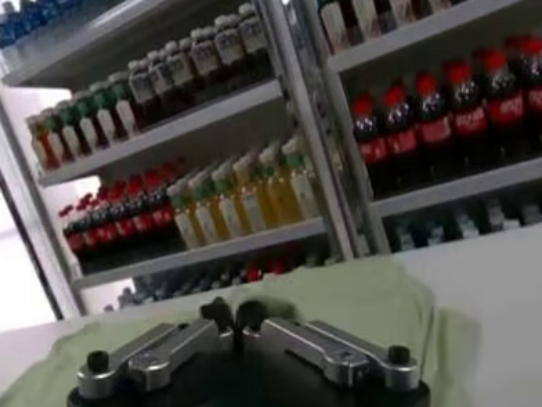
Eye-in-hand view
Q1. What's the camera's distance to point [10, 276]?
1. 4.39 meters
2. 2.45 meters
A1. 2

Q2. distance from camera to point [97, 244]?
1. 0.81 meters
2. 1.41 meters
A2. 2

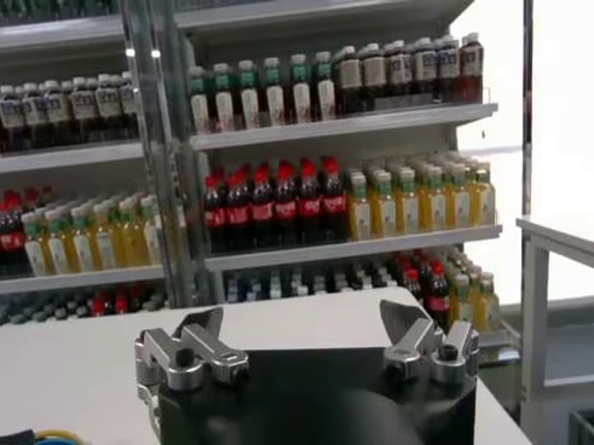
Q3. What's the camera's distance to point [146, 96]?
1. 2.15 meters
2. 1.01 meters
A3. 2

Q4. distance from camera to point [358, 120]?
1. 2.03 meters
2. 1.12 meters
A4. 2

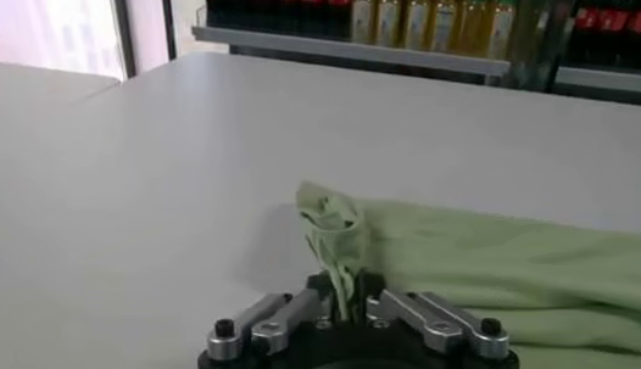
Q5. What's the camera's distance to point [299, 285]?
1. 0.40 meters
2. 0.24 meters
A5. 2

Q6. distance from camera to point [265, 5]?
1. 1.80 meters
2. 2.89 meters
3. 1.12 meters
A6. 3

